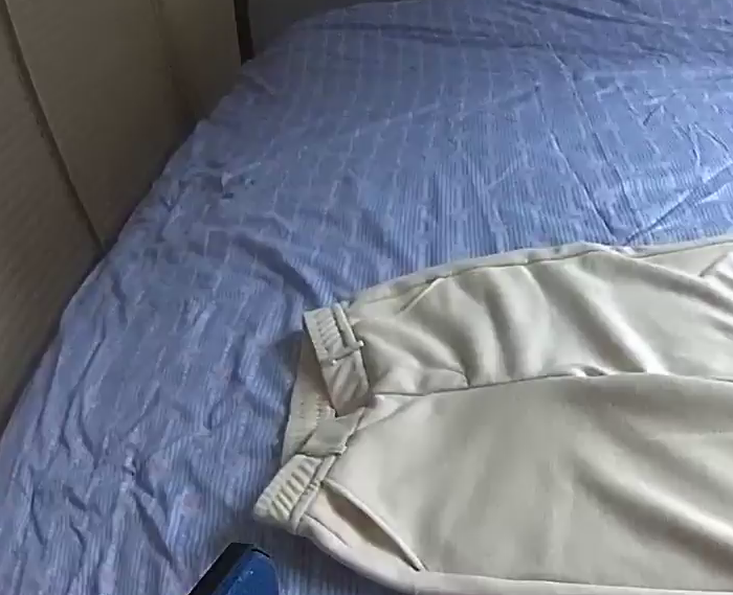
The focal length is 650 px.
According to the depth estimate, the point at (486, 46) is 4.9ft from the camera.
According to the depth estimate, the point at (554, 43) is 4.7ft from the camera.
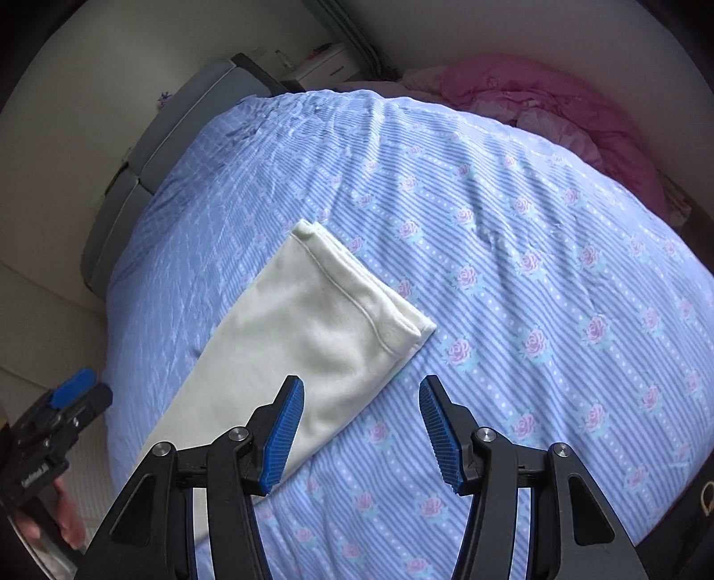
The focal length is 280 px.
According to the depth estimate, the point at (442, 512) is 0.6ft from the camera.
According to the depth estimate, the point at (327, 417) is 0.8ft from the camera.
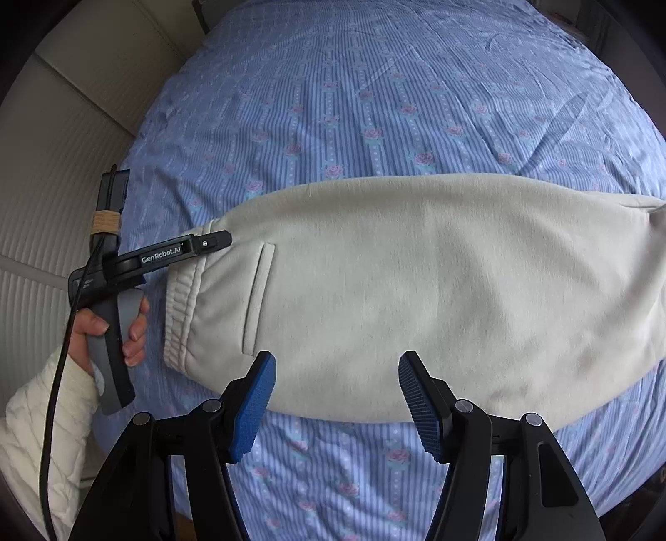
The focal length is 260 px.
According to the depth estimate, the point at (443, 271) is 0.7ft from the camera.
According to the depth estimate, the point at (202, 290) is 0.7ft from the camera.
